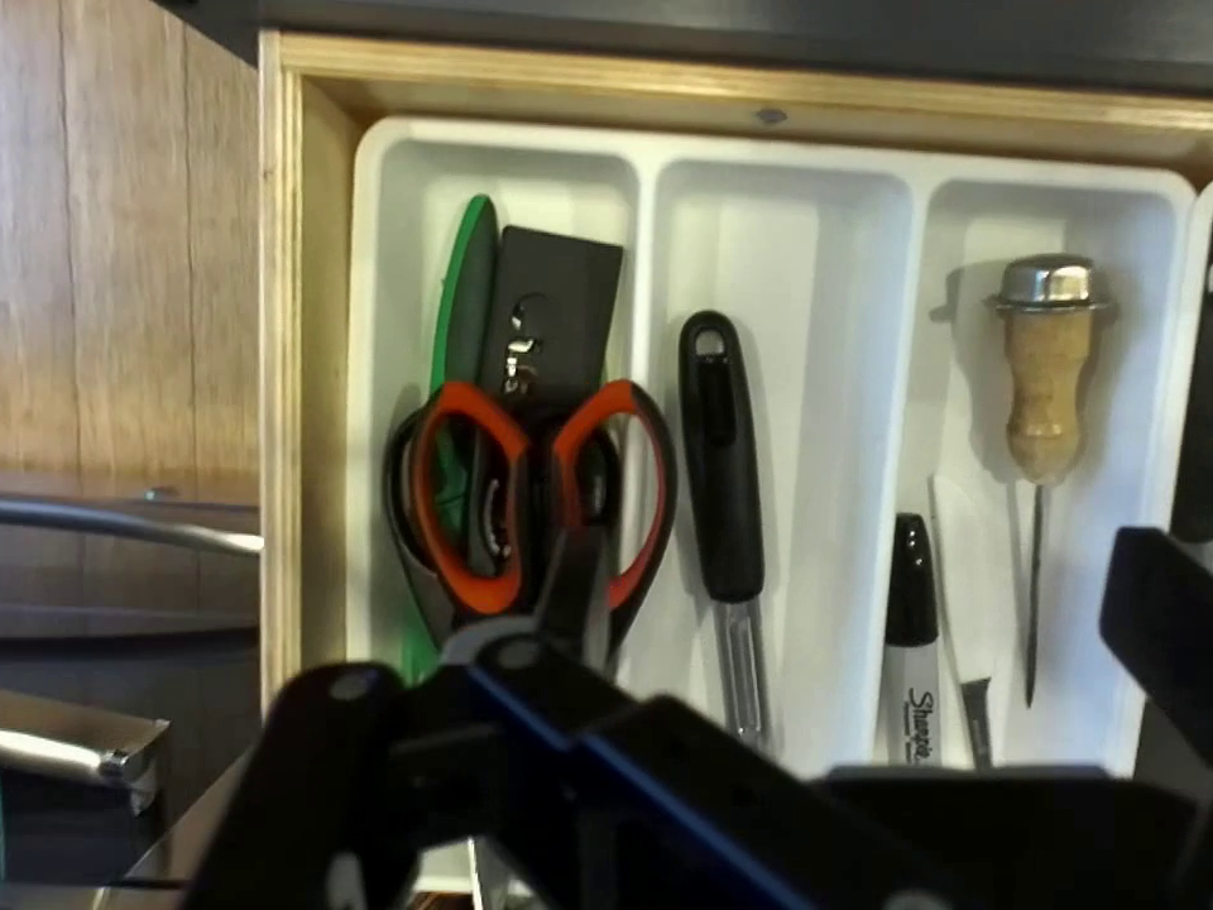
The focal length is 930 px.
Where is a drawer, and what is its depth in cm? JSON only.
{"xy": [341, 84], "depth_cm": 29.7}
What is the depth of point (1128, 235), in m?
0.34
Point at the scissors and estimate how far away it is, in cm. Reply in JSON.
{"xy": [543, 484], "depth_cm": 31.4}
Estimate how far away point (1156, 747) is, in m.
0.35
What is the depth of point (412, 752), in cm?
10.8
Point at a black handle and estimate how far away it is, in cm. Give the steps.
Pixel: (717, 415)
Edges: (707, 311), (733, 601)
Size in pixels = √((733 − 707)² + (601 − 311)²) = 291 px
Physical size ≈ 11.1 cm
Depth = focal length × physical size / size in pixels = 930 × 11.1 / 291 = 35.5 cm
